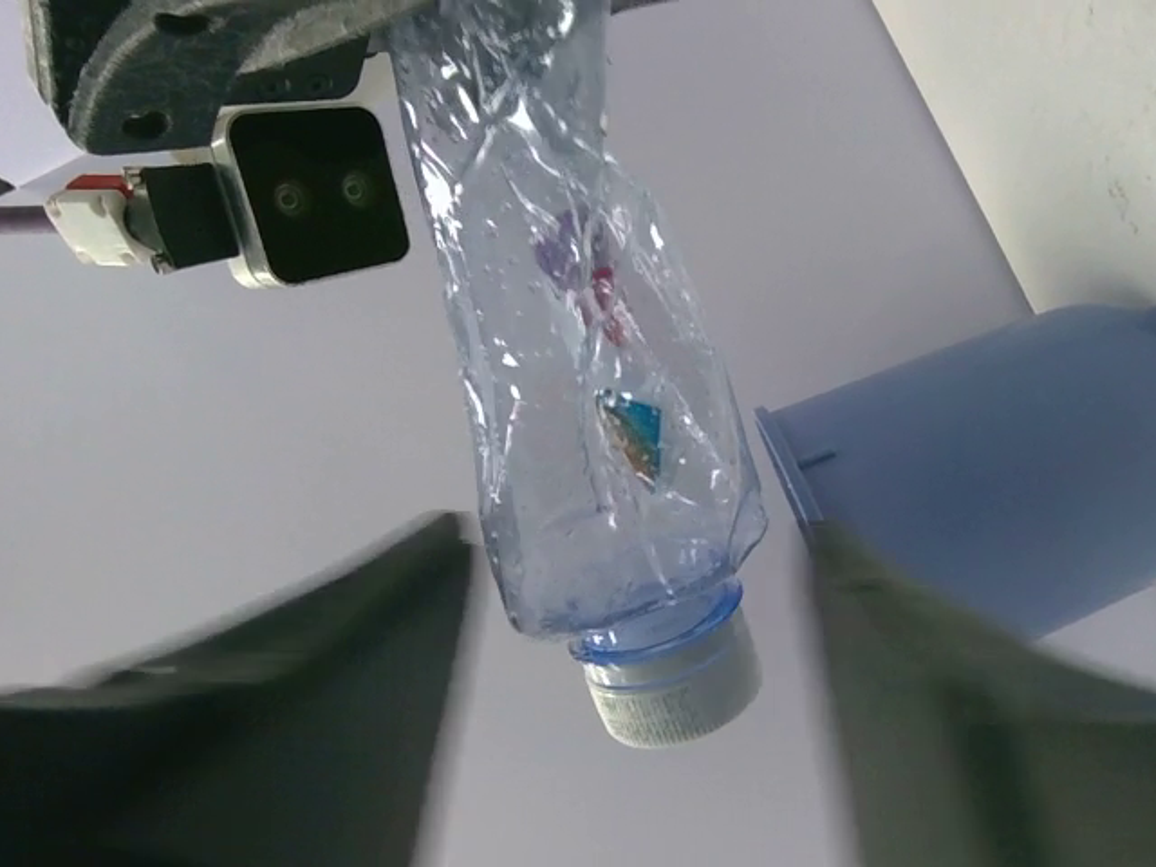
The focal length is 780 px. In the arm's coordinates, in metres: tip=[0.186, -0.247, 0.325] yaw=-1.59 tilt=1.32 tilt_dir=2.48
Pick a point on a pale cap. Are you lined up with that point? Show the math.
Pale cap: pixel (676, 685)
Where the gripper would land if it went straight down: right of the image
Offset right in the image ≈ 0.022 m, ignoring height (the point only appears left of the landing spot because of the viewpoint)
Offset up in the image ≈ 0.022 m
Image right, in the arm's axes = (cos(yaw), sin(yaw)) = (cos(-1.59), sin(-1.59)) = (-0.019, -1.000)
Image up, in the arm's axes = (-sin(yaw), cos(yaw)) = (1.000, -0.019)
Move = offset right * image right + offset up * image up = 0.022 * (-0.019, -1.000) + 0.022 * (1.000, -0.019) = (0.022, -0.022) m
New position = tip + move = (0.186, -0.247) + (0.022, -0.022) = (0.208, -0.269) m
Length of the move = sqrt(0.022^2 + (-0.022)^2) = 0.031 m
Lined up (within 0.02 m)? 0.031 >= 0.02, so no
